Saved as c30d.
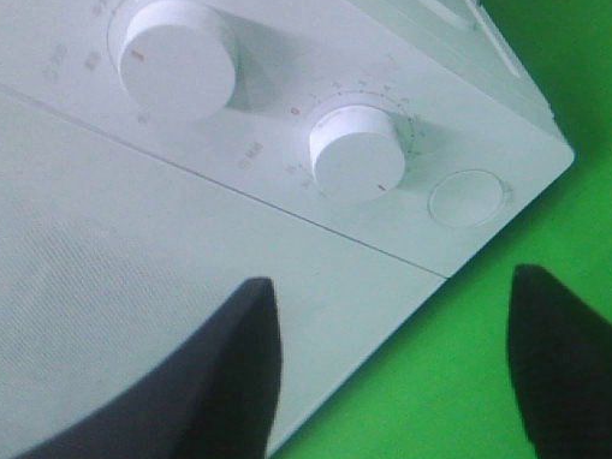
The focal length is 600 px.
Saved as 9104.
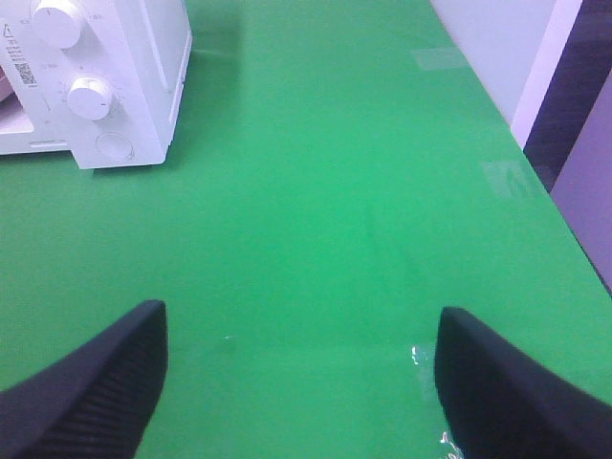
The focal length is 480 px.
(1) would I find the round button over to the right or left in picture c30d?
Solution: Right.
